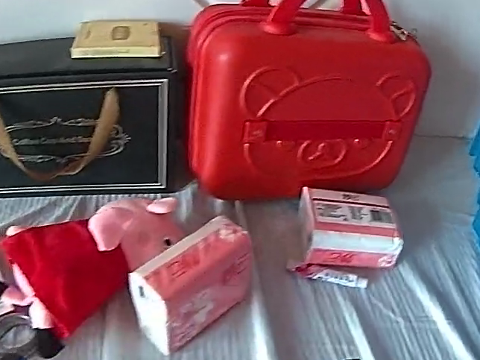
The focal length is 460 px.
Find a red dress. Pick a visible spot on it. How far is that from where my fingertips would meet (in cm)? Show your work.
Where the fingertips would meet: at (177, 359), depth ≈ 13.1 cm
Red dress: at (68, 272), depth ≈ 40.8 cm
Forward = object depth - fingertip depth = 40.8 - 13.1 = 27.7 cm
Right of the fingertips ≈ -9.9 cm
Down from the fingertips ≈ -0.5 cm
Distance = √(forward² + right² + down²) = √(27.7² + (-9.9)² + (-0.5)²) = 29.4 cm
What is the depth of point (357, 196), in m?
0.538
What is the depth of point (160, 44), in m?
0.515
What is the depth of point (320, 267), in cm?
51.7
